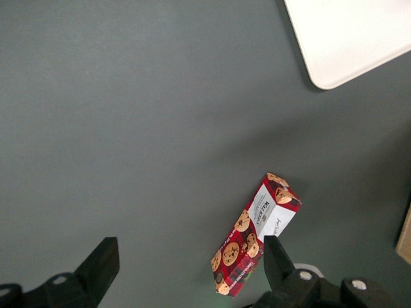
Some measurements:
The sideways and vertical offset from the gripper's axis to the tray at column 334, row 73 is 23 cm to the right and 15 cm up.
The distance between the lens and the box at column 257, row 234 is 44 cm.
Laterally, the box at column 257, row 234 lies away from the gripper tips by 10 cm to the right.
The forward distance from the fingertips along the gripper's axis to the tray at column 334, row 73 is 28 cm.
